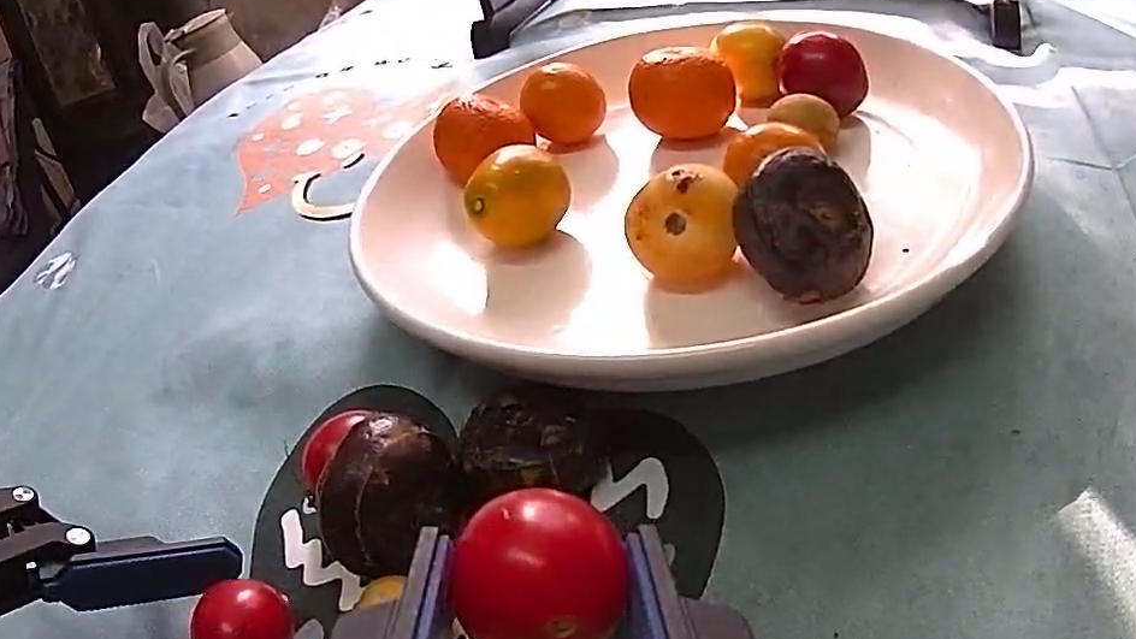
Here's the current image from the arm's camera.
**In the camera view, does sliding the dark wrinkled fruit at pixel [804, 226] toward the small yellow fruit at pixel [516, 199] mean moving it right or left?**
Left.

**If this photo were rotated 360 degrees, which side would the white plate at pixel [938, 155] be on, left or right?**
Right.

